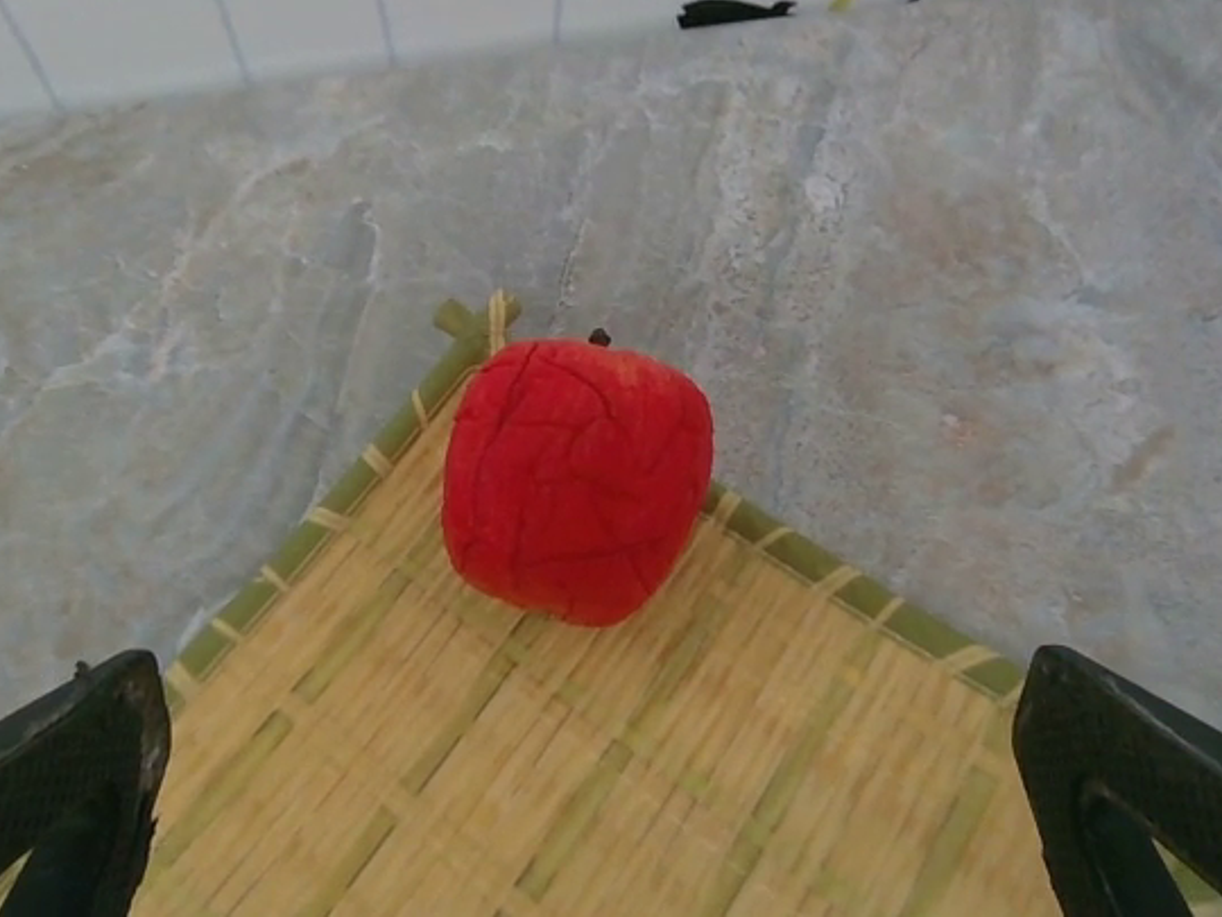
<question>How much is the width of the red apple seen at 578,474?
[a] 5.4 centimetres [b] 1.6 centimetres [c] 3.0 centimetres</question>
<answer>a</answer>
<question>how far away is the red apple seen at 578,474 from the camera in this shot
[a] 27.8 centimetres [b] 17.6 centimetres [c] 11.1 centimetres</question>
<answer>b</answer>
